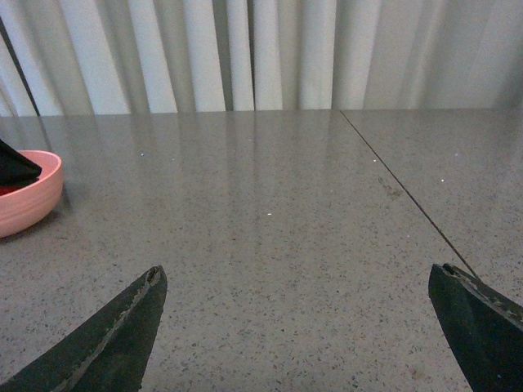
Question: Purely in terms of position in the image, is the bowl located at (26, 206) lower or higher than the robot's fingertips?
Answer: The bowl located at (26, 206) is higher in the image.

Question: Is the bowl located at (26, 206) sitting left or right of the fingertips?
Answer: With respect to the fingers, the bowl located at (26, 206) is located on the left.

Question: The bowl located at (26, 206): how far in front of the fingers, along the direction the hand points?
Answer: Counting only the direction the gripper points, the bowl located at (26, 206) is ahead of the jaw tips by 17.9 centimetres.

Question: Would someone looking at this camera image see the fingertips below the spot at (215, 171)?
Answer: Yes.

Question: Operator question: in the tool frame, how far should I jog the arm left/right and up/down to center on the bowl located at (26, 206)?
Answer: The alignment correction needed for the bowl located at (26, 206) in the gripper's own frame is 22.7 centimetres left and 8.5 centimetres down.

